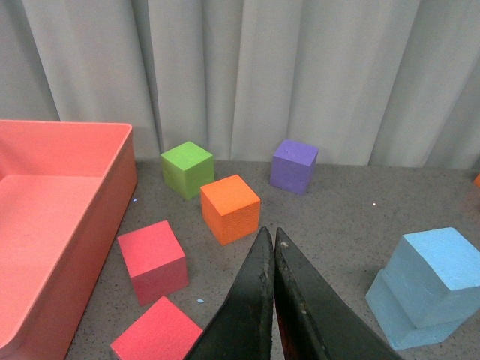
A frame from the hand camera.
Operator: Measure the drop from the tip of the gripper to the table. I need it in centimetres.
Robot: 23.8
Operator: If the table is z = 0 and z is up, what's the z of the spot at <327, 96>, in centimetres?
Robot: 13.7
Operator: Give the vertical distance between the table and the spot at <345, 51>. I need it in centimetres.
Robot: 21.0
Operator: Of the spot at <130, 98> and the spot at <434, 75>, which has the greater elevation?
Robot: spot at <434, 75>
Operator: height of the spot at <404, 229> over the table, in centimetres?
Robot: 0.0
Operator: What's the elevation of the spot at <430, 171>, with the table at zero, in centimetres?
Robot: 0.0
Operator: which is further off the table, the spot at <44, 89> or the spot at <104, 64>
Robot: spot at <104, 64>
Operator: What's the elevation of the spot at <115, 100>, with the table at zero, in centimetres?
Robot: 11.5
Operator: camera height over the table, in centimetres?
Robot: 31.7
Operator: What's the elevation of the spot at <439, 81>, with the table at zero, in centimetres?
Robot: 17.4
